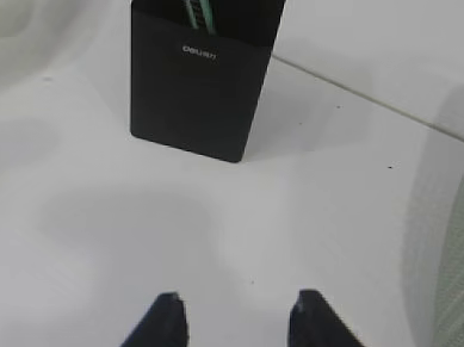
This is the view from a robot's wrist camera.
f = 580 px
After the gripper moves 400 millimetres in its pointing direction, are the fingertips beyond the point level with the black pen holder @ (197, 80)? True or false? true
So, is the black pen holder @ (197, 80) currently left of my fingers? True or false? true
